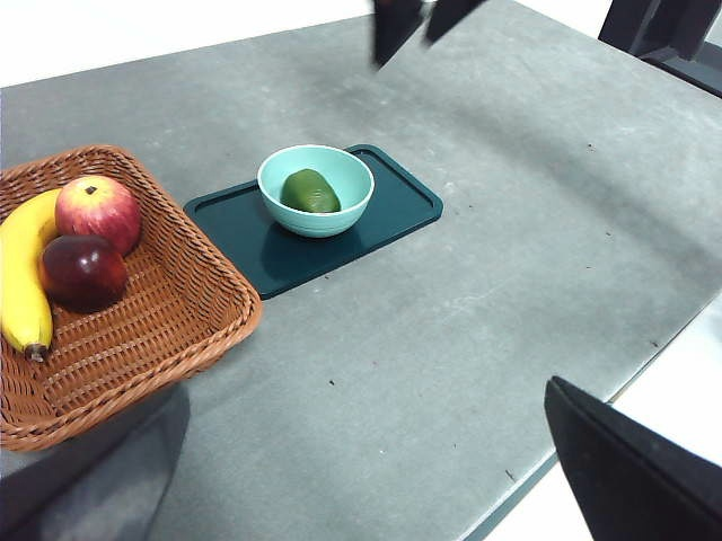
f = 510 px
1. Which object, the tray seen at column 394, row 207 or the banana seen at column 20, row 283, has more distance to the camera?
The tray
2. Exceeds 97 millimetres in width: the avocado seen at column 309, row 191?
Nope
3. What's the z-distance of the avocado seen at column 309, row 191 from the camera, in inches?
About 20.8 inches
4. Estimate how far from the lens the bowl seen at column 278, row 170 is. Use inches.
About 21.8 inches
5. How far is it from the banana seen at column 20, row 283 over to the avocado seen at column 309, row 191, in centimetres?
About 26.3 centimetres
